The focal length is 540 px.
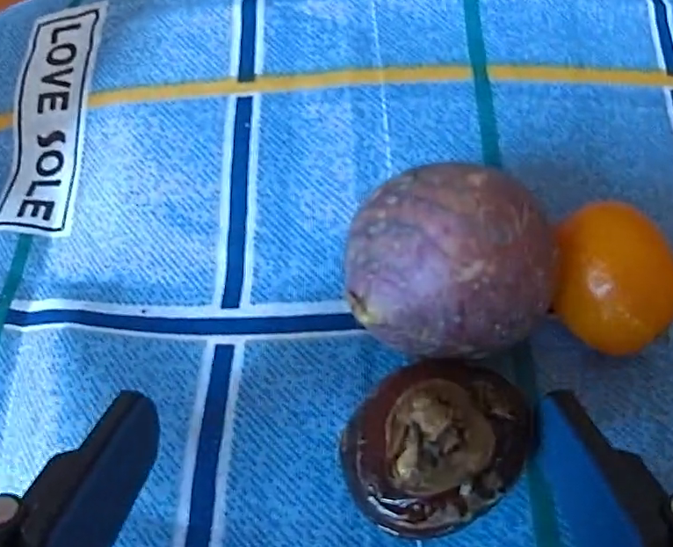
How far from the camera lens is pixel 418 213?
0.339 feet

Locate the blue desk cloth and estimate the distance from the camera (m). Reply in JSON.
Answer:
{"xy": [360, 22], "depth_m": 0.171}

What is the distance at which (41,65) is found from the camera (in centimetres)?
17.8

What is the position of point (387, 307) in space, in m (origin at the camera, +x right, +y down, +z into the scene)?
(0.010, 0.007, 0.104)

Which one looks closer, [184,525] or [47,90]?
[184,525]

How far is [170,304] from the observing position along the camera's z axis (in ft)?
0.494

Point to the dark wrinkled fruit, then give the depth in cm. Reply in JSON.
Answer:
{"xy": [435, 448], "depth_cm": 9.8}

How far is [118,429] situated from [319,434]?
51 mm

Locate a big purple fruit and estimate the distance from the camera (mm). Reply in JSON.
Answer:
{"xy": [448, 259], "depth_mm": 99}

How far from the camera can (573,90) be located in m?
0.163

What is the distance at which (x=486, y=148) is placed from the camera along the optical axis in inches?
6.29

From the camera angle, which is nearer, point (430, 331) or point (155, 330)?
point (430, 331)

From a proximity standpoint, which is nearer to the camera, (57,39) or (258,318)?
(258,318)

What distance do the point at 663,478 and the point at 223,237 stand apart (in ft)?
0.451

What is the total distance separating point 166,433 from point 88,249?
0.070 meters

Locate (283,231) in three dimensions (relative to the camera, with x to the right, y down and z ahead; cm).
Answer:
(-1.6, -1.2, 15.7)

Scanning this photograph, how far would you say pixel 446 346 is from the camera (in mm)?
108

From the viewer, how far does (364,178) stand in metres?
0.160

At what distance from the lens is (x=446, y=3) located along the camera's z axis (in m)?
0.168

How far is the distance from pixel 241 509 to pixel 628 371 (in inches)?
4.00
